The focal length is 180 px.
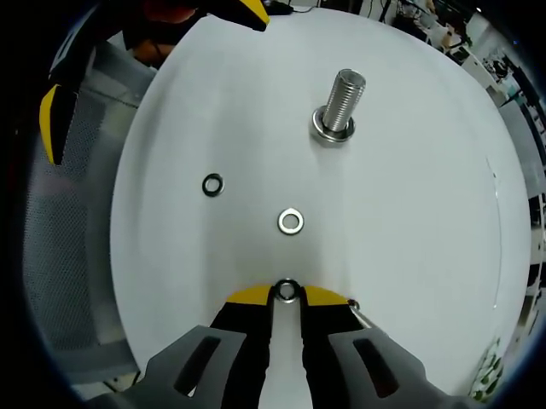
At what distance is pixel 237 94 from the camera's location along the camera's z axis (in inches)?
6.13

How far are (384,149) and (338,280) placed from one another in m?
0.123

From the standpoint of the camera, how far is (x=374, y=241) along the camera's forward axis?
0.418 ft

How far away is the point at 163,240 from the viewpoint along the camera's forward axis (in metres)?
0.129

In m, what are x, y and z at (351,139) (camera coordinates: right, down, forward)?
(0.064, -0.062, 0.144)

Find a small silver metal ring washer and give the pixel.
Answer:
(288,289)

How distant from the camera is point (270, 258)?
0.126 metres

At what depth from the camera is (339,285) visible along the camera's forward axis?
122 millimetres

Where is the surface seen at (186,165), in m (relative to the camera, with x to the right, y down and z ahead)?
(-0.081, -0.038, 0.141)

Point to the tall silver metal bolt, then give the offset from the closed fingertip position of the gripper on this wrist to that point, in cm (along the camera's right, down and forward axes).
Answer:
(339, 107), offset (3.6, -12.9, -2.3)

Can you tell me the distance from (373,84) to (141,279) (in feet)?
1.074

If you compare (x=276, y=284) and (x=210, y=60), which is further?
(x=210, y=60)

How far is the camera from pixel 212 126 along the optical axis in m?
0.148

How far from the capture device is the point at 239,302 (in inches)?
3.23

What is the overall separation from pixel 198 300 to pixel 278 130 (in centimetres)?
15.5

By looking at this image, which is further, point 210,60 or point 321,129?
point 210,60

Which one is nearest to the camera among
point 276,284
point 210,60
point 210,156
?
point 276,284

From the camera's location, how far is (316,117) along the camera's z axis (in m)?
0.130

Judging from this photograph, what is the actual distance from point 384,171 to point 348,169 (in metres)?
0.036
